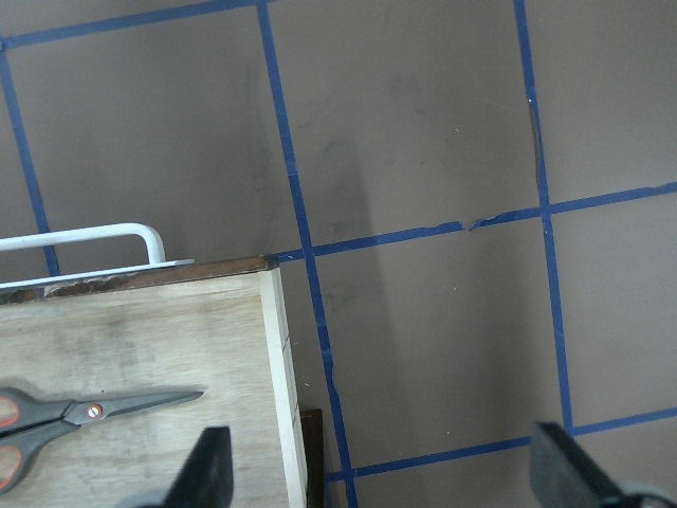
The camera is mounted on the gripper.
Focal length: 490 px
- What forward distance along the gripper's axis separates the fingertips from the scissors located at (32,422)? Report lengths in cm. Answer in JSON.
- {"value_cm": 19.1}
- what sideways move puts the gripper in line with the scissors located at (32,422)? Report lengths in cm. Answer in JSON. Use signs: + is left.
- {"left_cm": 23.9}
